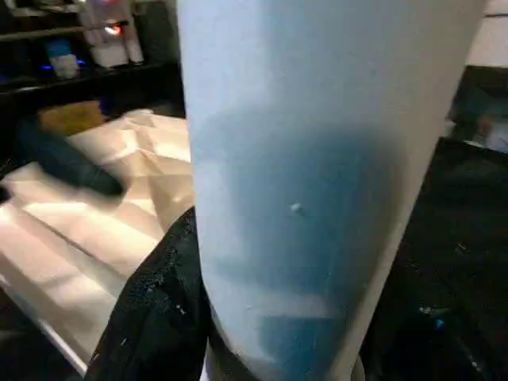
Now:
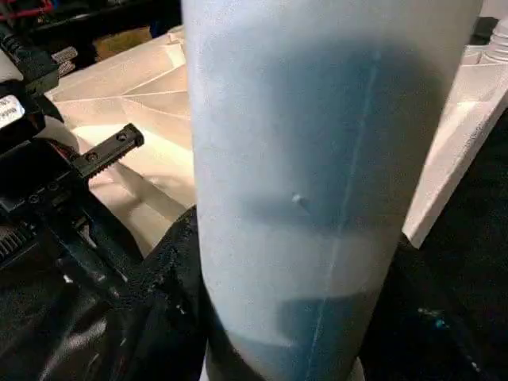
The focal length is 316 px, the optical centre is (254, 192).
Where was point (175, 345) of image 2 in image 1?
on the gripper
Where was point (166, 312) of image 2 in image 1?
on the gripper
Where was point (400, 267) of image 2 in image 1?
on the gripper
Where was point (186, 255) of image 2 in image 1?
on the gripper
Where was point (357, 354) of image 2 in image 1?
on the gripper
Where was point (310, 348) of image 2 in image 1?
on the gripper
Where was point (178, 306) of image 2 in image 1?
on the gripper
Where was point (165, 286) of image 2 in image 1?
on the gripper
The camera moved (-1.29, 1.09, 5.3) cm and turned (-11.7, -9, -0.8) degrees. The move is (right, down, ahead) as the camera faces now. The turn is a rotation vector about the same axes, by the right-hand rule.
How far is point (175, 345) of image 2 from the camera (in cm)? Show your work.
Match in image 1: it moves with the camera, so can't triangulate
Depth: about 6.1 cm
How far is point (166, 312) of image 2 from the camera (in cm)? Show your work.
Match in image 1: it moves with the camera, so can't triangulate
Depth: about 6.1 cm
